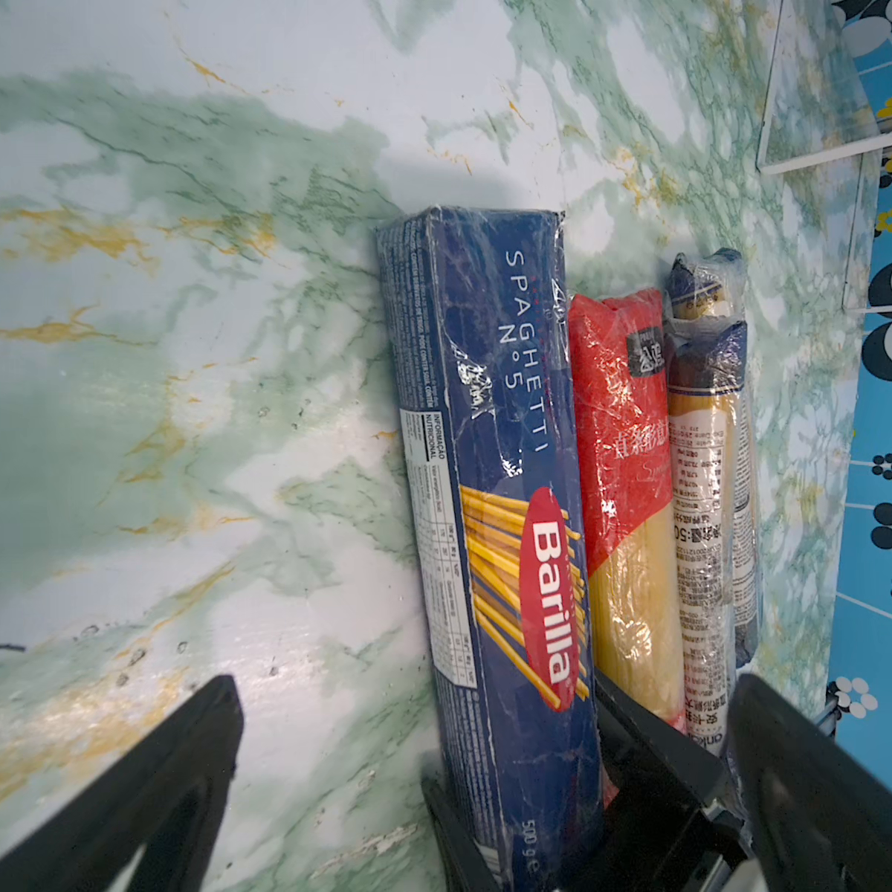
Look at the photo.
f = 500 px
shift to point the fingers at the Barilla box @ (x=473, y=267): Left: 1 mm, then up: 54 mm.
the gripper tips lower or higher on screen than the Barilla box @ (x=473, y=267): Lower.
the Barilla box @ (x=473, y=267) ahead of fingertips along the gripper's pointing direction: 105 mm.
